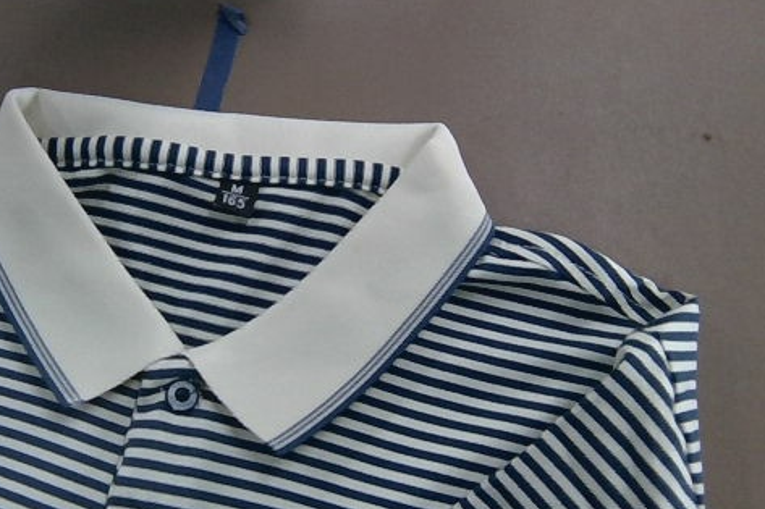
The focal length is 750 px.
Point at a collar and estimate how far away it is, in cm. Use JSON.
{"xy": [290, 369], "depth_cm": 25.4}
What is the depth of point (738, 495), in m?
0.244
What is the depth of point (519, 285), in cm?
25.9
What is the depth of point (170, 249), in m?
0.273
